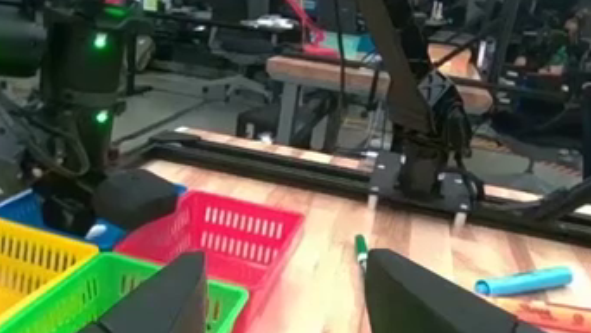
[request] Based on this photo, what's the distance between the spot at pixel x=161, y=188 and the spot at pixel x=329, y=81 in inches? Return JSON.
[reply] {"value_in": 63.3}
[request] the camera and the spot at pixel x=329, y=81 more than 50in apart? Return JSON.
[reply] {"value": true}
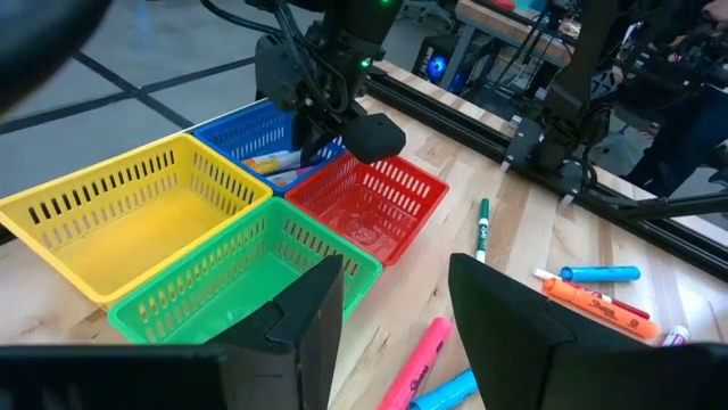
[request] Based on this photo, what's the distance between the spot at pixel x=312, y=222 and the spot at pixel x=114, y=89 in inches? Return JSON.
[reply] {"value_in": 83.1}
[request] the camera and the spot at pixel x=255, y=153 more than 9in apart? Return JSON.
[reply] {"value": true}
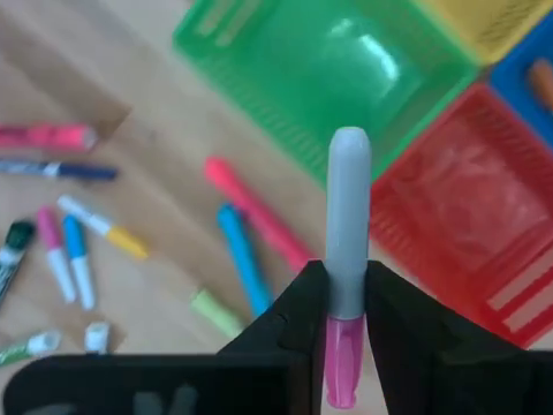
[request] Based on this photo, what's the distance between the spot at pixel x=67, y=167 and the spot at pixel x=190, y=160 in inches? Return JSON.
[reply] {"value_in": 4.1}
[request] the camera and the spot at pixel x=67, y=167 more than 6.1in apart? Return JSON.
[reply] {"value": true}
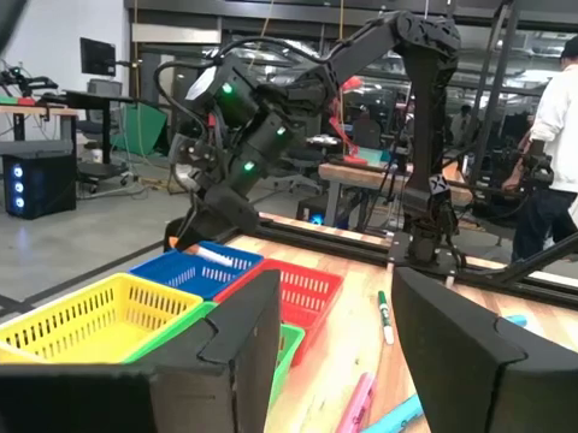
[request] Based on this photo, what's the distance between the spot at pixel x=442, y=308 and the spot at pixel x=36, y=161 in inches? Return JSON.
[reply] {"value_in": 142.6}
[request] the camera and the spot at pixel x=442, y=308 more than 2in apart? Return JSON.
[reply] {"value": true}
